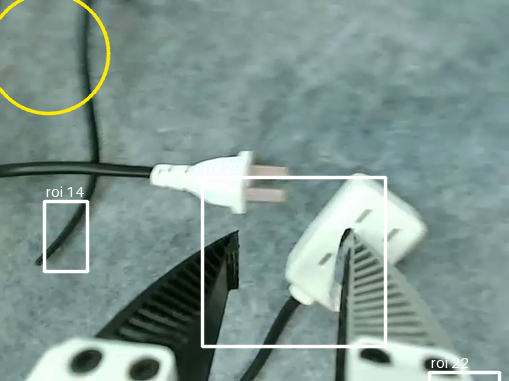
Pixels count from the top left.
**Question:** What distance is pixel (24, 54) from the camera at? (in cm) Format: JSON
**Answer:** {"value_cm": 14.6}

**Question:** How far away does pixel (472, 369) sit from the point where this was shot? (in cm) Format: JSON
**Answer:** {"value_cm": 15.4}

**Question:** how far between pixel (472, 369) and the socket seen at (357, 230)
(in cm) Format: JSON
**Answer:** {"value_cm": 9.1}

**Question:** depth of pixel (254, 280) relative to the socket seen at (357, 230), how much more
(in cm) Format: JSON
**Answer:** {"value_cm": 3.2}

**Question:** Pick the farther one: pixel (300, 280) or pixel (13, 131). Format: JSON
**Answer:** {"value": "pixel (13, 131)"}

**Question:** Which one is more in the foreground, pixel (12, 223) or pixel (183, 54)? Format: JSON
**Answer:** {"value": "pixel (183, 54)"}

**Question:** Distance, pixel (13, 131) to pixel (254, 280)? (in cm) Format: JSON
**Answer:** {"value_cm": 12.2}

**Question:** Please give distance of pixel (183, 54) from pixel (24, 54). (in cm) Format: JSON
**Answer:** {"value_cm": 6.7}

